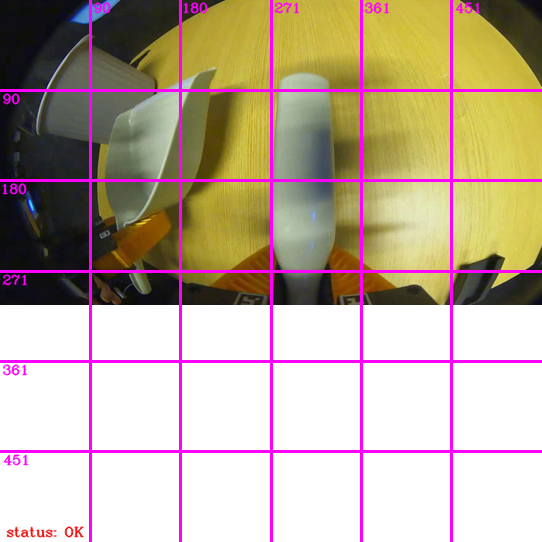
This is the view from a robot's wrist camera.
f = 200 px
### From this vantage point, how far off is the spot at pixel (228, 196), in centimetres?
Roughly 21 centimetres from the viewpoint.

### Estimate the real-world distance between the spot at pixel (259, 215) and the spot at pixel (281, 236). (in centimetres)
Close to 10 centimetres.

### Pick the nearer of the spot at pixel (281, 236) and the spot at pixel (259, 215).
The spot at pixel (281, 236) is closest.

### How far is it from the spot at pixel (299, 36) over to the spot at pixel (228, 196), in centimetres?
24 centimetres or so.

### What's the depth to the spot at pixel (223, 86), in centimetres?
Around 25 centimetres.

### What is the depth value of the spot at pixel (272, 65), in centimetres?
It's roughly 22 centimetres from the lens.

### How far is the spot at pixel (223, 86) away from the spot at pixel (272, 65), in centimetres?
Close to 7 centimetres.

